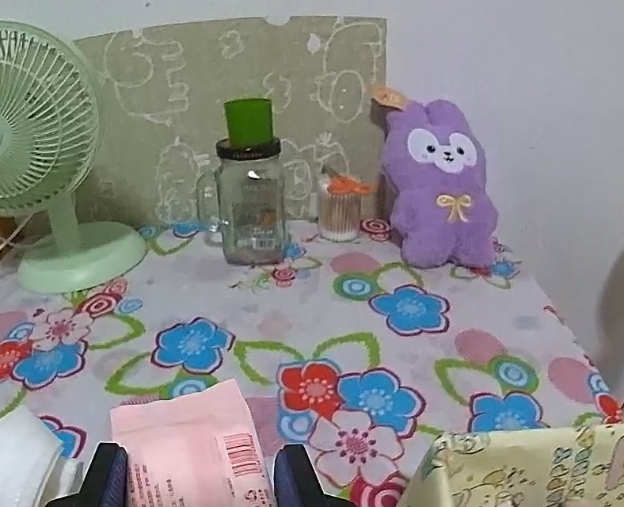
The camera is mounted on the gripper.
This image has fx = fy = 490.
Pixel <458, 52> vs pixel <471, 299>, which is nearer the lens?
pixel <471, 299>
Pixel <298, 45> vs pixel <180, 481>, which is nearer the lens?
pixel <180, 481>
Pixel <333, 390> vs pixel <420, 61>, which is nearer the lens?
pixel <333, 390>
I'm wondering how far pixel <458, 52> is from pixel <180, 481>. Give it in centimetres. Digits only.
65.2
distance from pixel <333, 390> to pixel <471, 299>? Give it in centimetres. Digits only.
21.5
